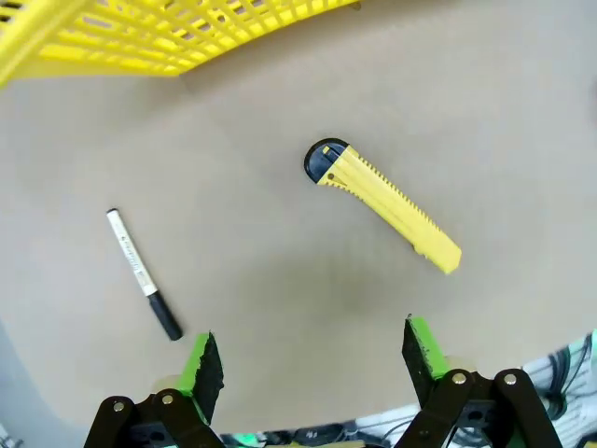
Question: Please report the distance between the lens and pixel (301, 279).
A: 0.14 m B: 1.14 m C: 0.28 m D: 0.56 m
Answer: C

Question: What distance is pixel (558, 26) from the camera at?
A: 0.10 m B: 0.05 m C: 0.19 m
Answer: C

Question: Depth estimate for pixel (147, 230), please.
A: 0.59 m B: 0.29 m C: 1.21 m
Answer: B

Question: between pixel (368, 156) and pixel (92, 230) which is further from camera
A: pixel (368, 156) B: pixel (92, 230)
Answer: B

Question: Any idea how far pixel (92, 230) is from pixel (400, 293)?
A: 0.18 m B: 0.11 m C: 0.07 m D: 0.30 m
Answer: D

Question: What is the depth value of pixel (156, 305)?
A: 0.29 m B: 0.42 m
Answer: A

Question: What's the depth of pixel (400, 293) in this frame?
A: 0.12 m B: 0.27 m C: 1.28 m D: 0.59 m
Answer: B

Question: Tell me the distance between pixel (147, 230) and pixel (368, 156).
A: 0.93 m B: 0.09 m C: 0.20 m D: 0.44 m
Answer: C

